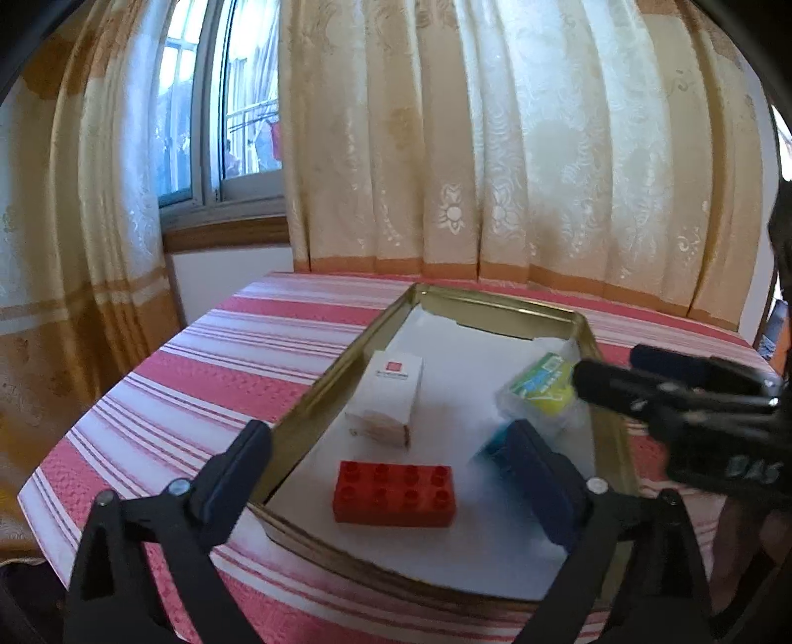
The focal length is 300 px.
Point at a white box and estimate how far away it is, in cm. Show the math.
Location: (380, 403)
Edges: (355, 391), (414, 401)
Span in pixels = √((414 − 355)² + (401 − 391)²) = 60 px
Physical span ≈ 4.0 cm
Distance from the camera = focal length × physical span ÷ span in pixels = 300 × 4.0 ÷ 60 = 20.0 cm
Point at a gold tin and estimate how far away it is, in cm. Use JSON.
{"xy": [488, 311], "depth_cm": 32.3}
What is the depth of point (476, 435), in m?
0.202
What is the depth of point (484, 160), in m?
0.384
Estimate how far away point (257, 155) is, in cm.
62.5
